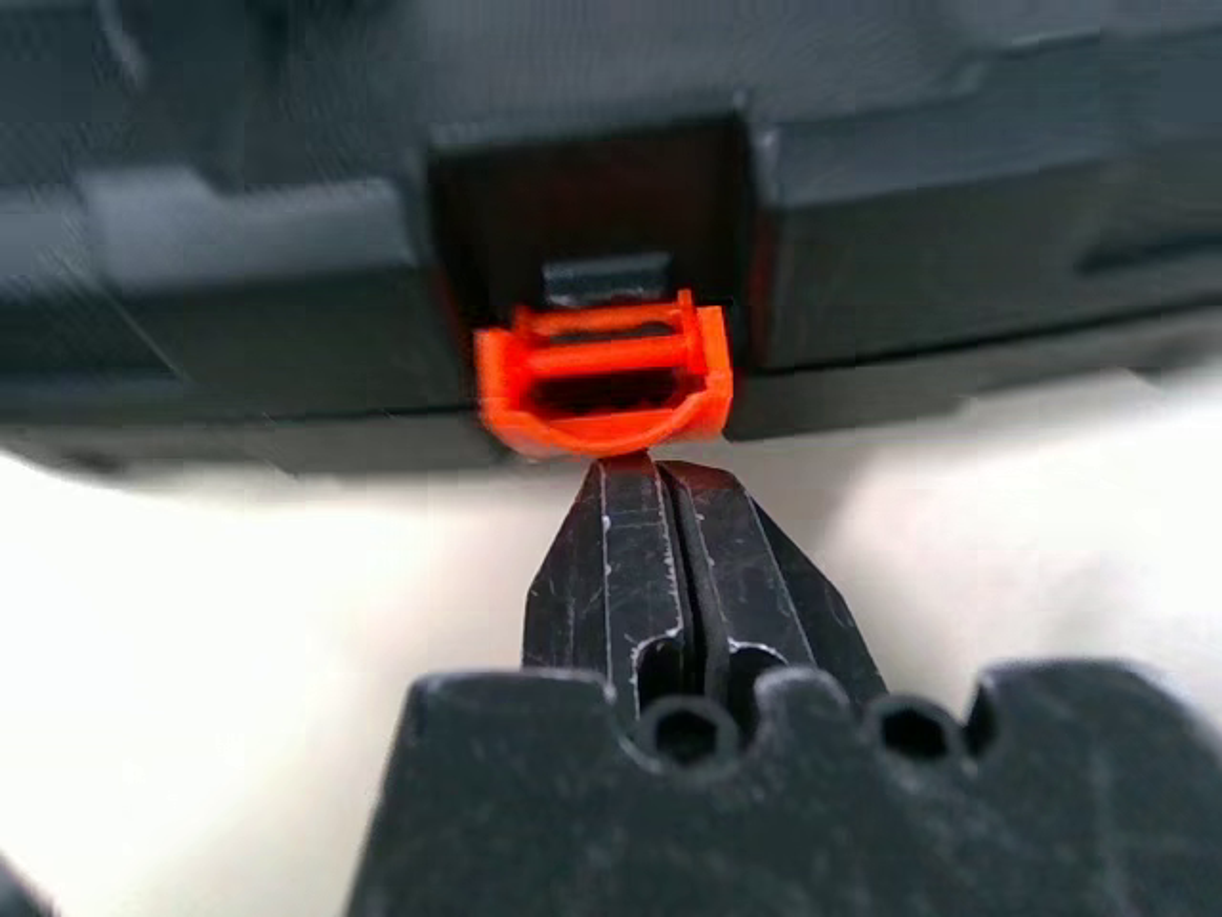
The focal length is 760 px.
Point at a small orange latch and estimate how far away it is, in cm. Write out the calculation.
Location: (602, 373)
Edges: (478, 395), (730, 362)
Span in the image = √((730 − 478)² + (395 − 362)²) = 254 px
True span ≈ 2.6 cm
Distance from the camera = focal length × true span ÷ span in the image = 760 × 2.6 ÷ 254 = 7.8 cm
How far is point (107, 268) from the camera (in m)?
0.071
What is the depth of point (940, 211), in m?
0.067
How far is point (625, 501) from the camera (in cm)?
7.7
